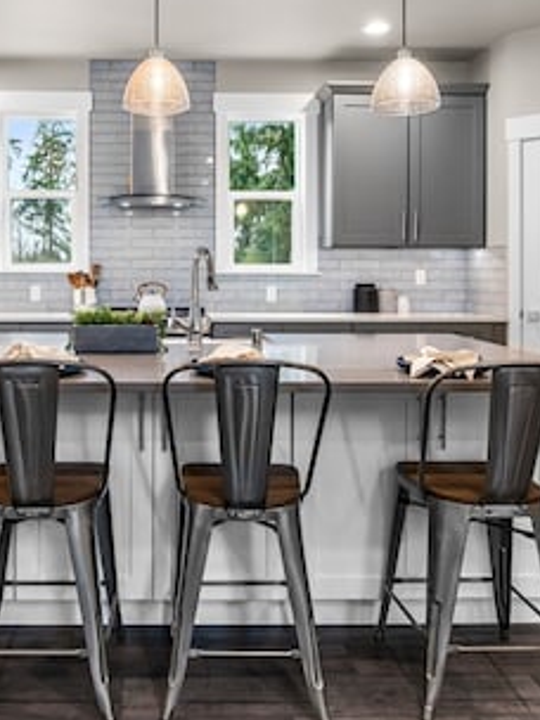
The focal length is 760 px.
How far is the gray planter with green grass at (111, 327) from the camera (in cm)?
273.2
